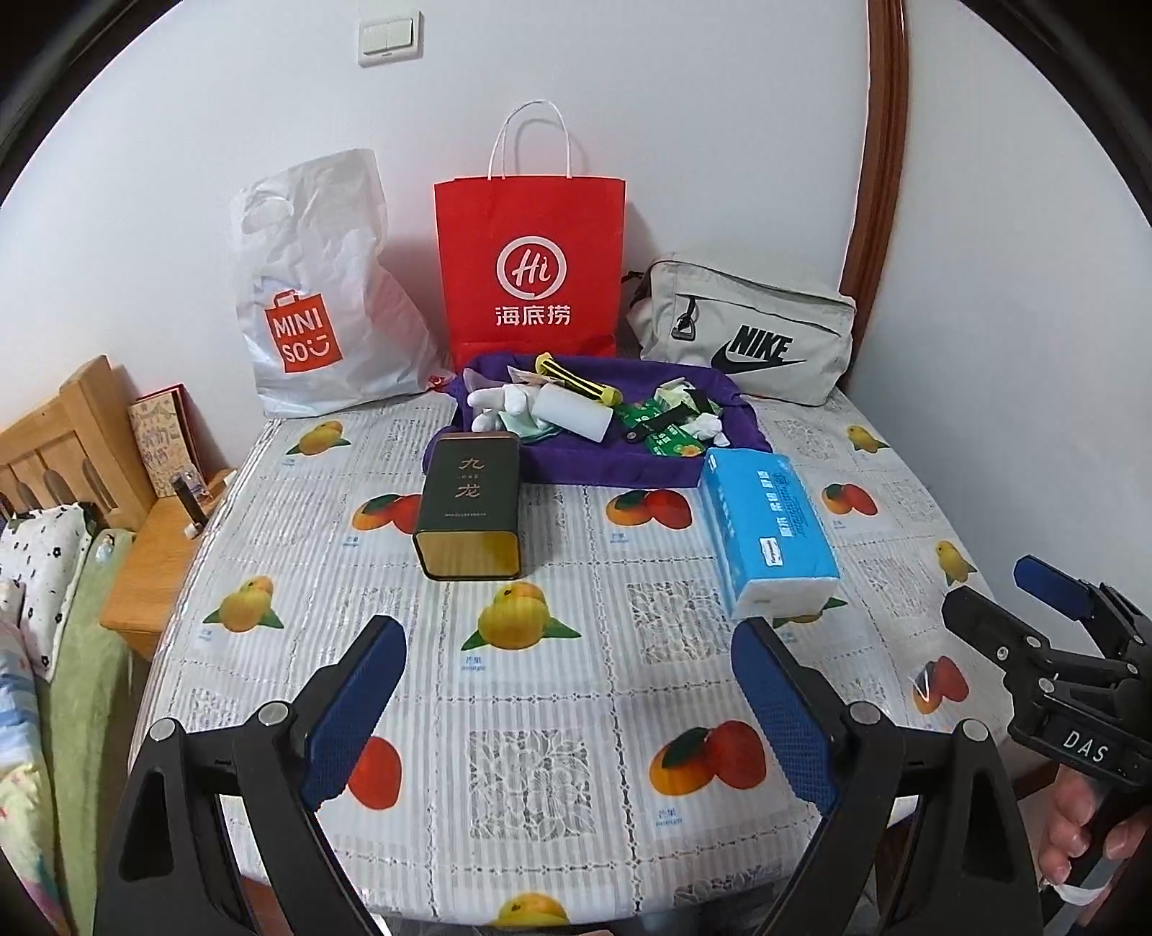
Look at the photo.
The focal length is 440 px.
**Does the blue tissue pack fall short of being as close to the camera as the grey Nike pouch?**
no

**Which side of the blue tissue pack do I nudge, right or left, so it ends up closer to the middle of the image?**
right

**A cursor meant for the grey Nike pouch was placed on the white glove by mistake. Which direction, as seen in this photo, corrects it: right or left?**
right

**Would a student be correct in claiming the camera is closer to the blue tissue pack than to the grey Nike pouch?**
yes

